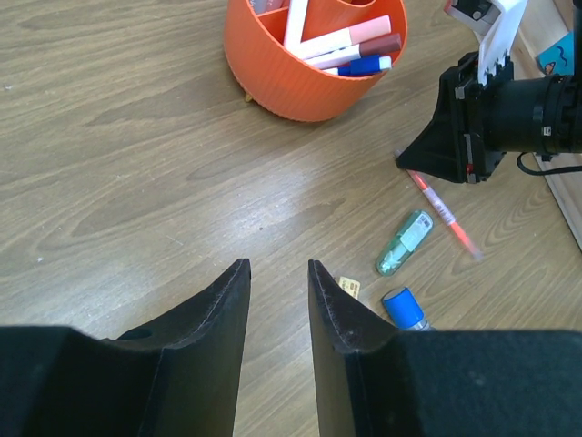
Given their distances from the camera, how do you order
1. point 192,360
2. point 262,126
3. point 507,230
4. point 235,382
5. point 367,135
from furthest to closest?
point 507,230, point 367,135, point 262,126, point 235,382, point 192,360

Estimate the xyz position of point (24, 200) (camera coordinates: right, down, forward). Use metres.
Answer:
(-0.197, -0.016, 0.257)

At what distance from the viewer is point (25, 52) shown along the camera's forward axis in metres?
0.279

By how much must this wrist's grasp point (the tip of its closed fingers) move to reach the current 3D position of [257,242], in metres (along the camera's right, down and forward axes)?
(-0.025, -0.001, 0.166)

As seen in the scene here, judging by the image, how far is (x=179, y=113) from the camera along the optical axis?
315 millimetres

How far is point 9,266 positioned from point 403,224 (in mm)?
342

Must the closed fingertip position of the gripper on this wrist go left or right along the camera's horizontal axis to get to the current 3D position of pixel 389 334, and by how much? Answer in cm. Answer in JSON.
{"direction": "right", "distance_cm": 2.6}

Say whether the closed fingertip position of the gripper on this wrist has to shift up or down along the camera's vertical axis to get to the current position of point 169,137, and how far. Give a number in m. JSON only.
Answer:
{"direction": "up", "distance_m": 0.092}

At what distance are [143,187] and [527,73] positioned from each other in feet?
1.596

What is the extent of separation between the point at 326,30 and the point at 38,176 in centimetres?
24.6

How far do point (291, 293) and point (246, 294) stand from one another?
177 mm

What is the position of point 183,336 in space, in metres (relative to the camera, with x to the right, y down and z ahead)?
(-0.023, 0.023, 0.073)

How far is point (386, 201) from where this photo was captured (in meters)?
0.377

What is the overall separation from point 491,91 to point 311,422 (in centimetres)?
30.7

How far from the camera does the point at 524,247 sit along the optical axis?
1.443 feet

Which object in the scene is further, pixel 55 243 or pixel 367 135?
pixel 367 135

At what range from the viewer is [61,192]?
10.51 inches

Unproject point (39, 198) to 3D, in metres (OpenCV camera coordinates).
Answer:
(-0.188, -0.018, 0.261)

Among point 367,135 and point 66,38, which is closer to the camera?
point 66,38

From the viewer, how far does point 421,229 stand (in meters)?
0.367

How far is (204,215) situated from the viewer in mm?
303

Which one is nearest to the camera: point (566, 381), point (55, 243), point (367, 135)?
point (566, 381)

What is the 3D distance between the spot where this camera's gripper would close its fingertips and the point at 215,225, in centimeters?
16.8

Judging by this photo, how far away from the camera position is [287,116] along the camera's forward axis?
32.5 cm

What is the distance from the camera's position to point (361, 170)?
374mm

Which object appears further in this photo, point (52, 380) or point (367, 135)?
point (367, 135)

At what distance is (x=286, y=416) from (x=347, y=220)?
0.601 ft
